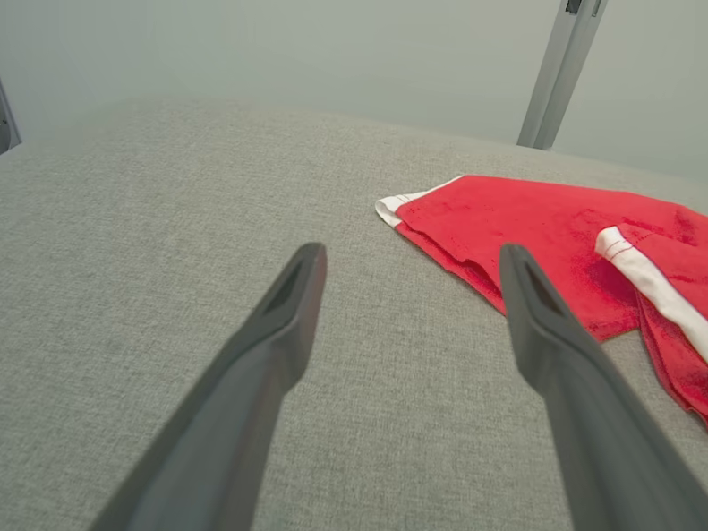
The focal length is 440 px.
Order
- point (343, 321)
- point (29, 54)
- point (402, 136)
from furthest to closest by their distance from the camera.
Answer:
point (29, 54), point (402, 136), point (343, 321)

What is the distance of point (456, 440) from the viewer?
0.188 metres

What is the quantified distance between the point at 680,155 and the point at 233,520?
3.029 ft

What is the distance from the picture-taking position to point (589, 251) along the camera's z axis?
0.266m

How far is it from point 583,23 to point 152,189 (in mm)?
672

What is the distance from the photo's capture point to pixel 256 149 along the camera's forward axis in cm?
36.3

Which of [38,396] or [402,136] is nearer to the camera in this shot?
[38,396]

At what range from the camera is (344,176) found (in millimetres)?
335

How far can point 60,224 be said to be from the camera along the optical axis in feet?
0.899

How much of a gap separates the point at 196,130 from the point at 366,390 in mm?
292

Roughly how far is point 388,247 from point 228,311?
10.1 centimetres

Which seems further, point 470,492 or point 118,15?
point 118,15

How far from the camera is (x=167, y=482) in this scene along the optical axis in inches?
2.40

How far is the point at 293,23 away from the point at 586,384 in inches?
29.65

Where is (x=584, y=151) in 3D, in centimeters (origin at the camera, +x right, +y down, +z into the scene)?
(42.1, -20.8, 75.0)

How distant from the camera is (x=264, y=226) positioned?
280mm

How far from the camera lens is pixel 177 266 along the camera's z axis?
0.820 ft

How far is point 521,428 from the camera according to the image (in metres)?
0.192

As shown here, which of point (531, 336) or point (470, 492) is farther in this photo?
point (470, 492)

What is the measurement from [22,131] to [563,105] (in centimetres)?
102.7

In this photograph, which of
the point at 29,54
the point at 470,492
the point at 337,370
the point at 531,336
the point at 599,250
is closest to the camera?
the point at 531,336

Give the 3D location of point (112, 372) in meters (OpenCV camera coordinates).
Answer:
(-0.105, 0.047, 0.203)

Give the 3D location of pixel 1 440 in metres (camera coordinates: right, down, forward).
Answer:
(-0.136, 0.068, 0.181)
